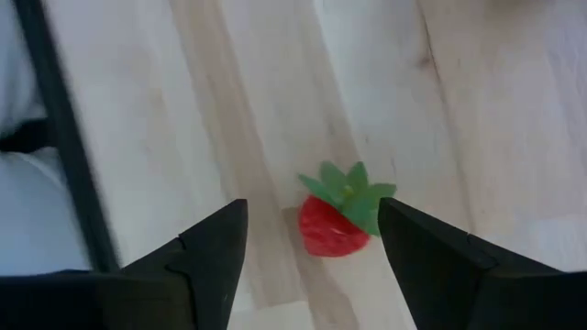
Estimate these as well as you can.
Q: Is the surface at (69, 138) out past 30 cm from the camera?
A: no
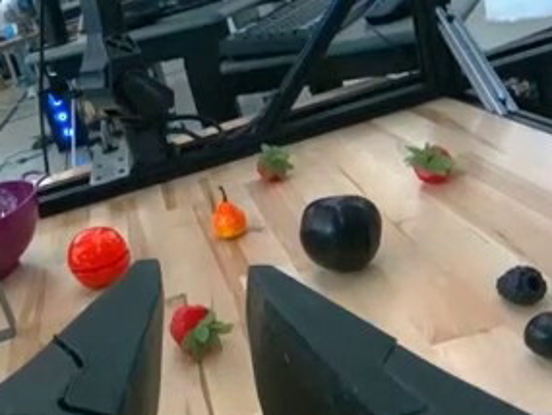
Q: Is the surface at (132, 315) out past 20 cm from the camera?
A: no
